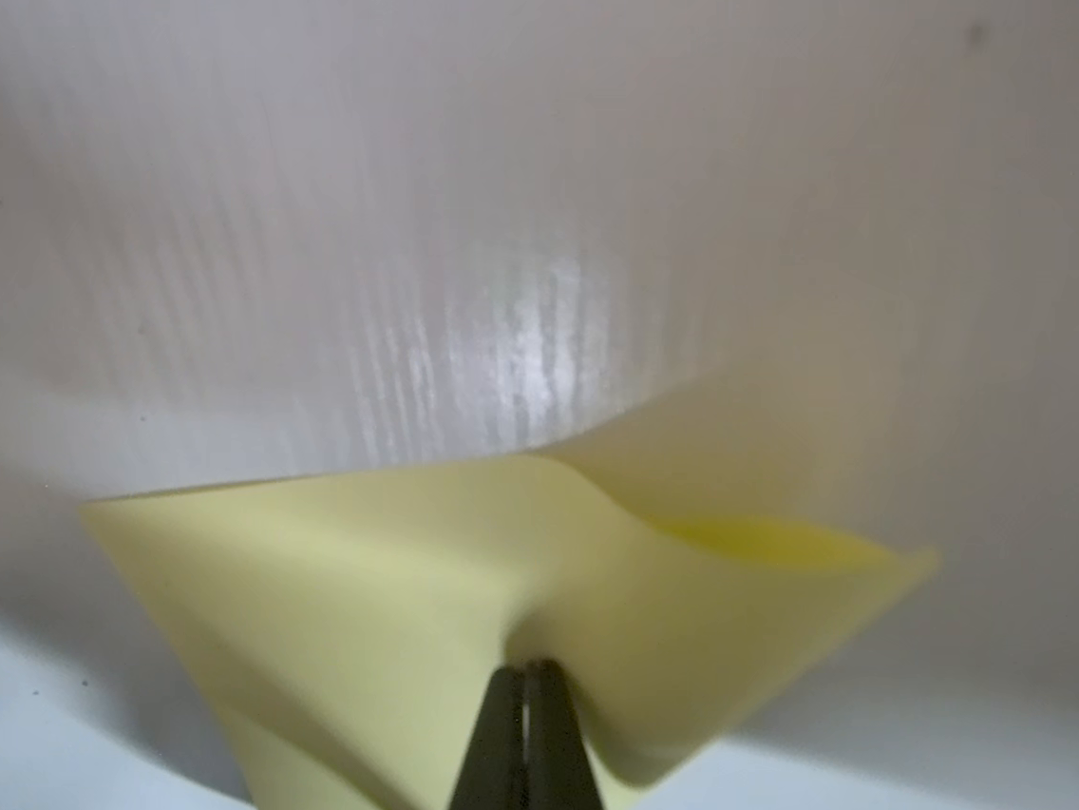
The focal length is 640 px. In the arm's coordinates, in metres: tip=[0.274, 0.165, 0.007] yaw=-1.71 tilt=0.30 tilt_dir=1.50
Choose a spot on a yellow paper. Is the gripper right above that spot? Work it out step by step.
Yellow paper: pixel (382, 573)
Spot straight below the gripper: (525, 689)
Error right in the picture ≈ -0.023 m
Error up in the picture ≈ 0.017 m
Picture right, in the arm's axes = (cos(yaw), sin(yaw)) = (cos(-1.71), sin(-1.71)) = (-0.139, -0.990)
Picture up, in the arm's axes = (-sin(yaw), cos(yaw)) = (0.990, -0.139)
Move = error right · picture right + error up · picture up = -0.023 · (-0.139, -0.990) + 0.017 · (0.990, -0.139) = (0.020, 0.020) m
Goal = tip + move = (0.274, 0.165) + (0.020, 0.020) = (0.294, 0.185) m
Length of the move = √(0.020² + 0.020²) = 0.028 m
Lined up (within 0.02 m)? 0.028 ≥ 0.02, so no
